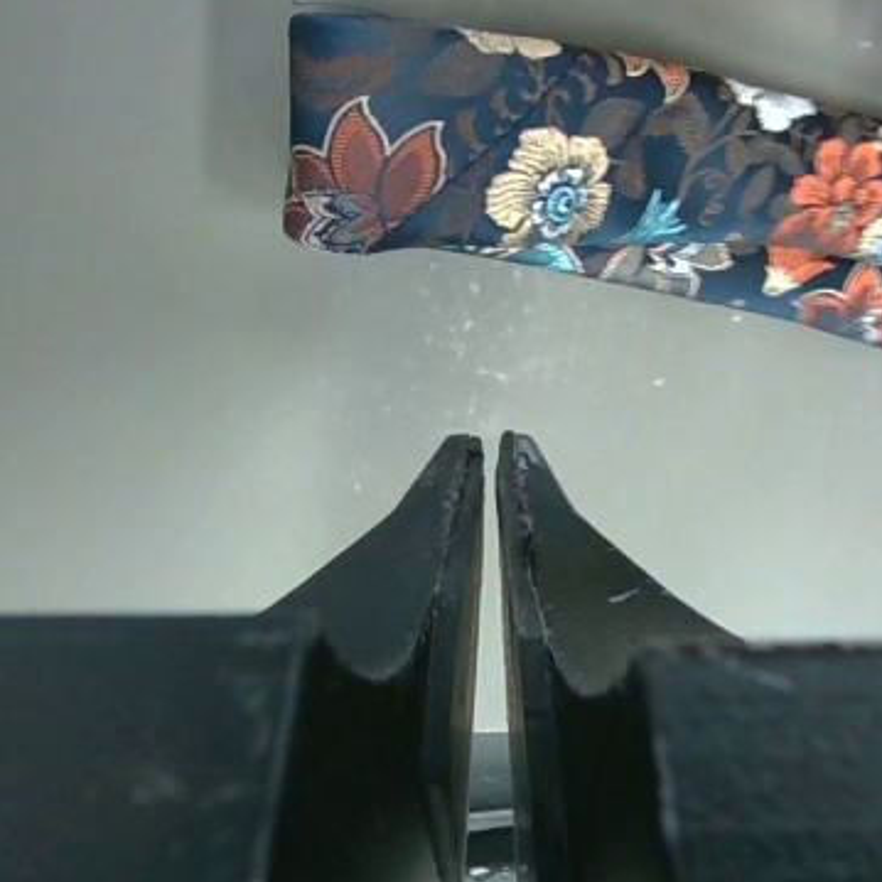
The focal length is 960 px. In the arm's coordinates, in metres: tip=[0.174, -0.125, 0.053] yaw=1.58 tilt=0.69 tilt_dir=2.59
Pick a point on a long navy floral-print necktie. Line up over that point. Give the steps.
Long navy floral-print necktie: pixel (630, 170)
Going straight down, the gripper lands at: (399, 370)
Gap right in the image ~ 0.033 m
Gap up in the image ~ 0.040 m
Image right, in the arm's axes = (cos(yaw), sin(yaw)) = (cos(1.58), sin(1.58)) = (-0.009, 1.000)
Image up, in the arm's axes = (-sin(yaw), cos(yaw)) = (-1.000, -0.009)
Move = gap right * image right + gap up * image up = 0.033 * (-0.009, 1.000) + 0.040 * (-1.000, -0.009) = (-0.040, 0.033) m
New position = tip + move = (0.174, -0.125) + (-0.040, 0.033) = (0.134, -0.092) m
Length of the move = sqrt((-0.040)**2 + 0.033**2) = 0.052 m
Lined up already (within 0.02 m)? 0.052 >= 0.02, so no
